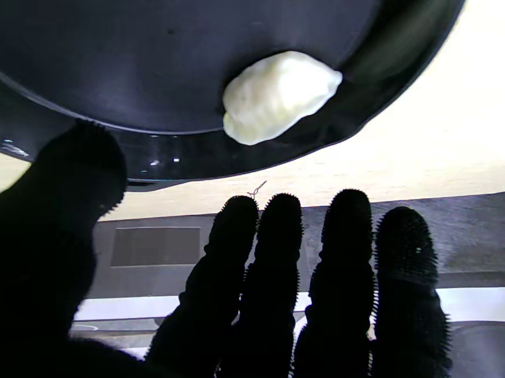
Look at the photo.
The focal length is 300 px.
Input: Tell me if the pale dumpling is wider than 20 millimetres.
Output: yes
Input: Need the pale dumpling's length.
Output: 63 millimetres
Input: What is the depth value of the pale dumpling?
Output: 158 millimetres
